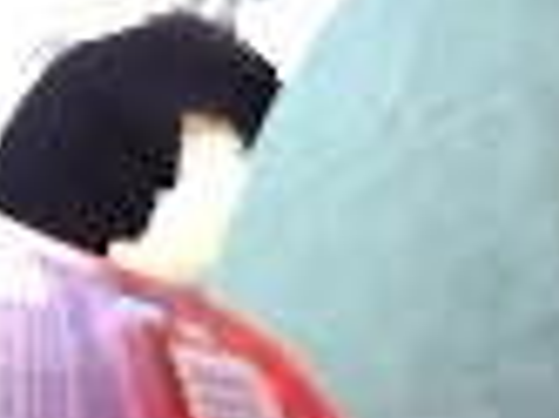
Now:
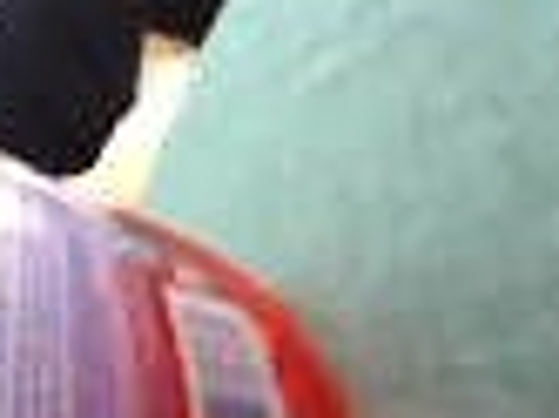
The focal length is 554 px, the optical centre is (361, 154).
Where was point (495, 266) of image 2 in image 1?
[475, 331]
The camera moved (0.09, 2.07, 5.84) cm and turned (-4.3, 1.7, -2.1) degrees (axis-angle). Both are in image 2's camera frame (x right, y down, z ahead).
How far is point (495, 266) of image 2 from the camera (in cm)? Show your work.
Same point in image 1: (475, 331)
Lens distortion: too large to triangulate
Estimated depth ~ 11.3 cm
